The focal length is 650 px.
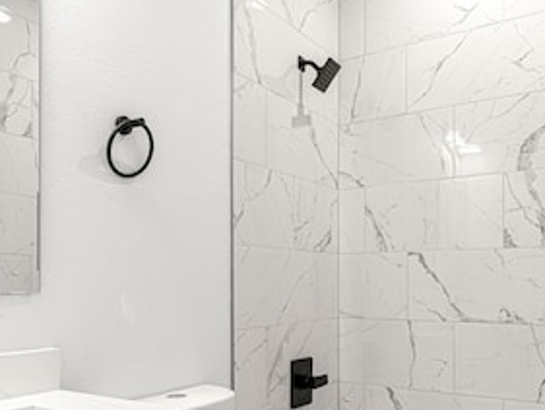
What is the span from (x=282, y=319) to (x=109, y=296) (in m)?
0.86

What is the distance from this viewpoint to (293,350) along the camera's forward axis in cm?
247

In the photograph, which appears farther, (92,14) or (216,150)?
(216,150)

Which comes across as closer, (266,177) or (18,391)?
(18,391)

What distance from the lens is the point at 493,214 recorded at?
2484mm

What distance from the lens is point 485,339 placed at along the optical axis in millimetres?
2447

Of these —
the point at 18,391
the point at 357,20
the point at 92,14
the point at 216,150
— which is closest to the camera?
the point at 18,391

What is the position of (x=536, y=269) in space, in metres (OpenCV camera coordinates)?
(0.98, 0.24, 2.38)

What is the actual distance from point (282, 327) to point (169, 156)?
82 centimetres

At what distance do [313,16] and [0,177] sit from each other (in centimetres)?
169

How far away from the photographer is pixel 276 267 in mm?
2407

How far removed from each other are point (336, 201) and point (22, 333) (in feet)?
5.43

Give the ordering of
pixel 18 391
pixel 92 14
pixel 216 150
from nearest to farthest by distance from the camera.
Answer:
pixel 18 391 → pixel 92 14 → pixel 216 150

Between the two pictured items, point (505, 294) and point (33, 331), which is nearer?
point (33, 331)

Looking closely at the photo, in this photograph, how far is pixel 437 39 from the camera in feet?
8.86

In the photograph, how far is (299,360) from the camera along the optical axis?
2476mm

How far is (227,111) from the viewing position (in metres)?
2.24

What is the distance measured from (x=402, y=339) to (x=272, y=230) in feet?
2.47

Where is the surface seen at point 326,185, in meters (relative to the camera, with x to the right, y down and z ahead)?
(0.23, -0.08, 2.78)

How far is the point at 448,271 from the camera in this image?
2559 millimetres

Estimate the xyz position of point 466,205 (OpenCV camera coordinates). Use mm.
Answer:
(765, 6, 2547)

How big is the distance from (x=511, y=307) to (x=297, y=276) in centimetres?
82

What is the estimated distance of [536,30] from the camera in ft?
8.16
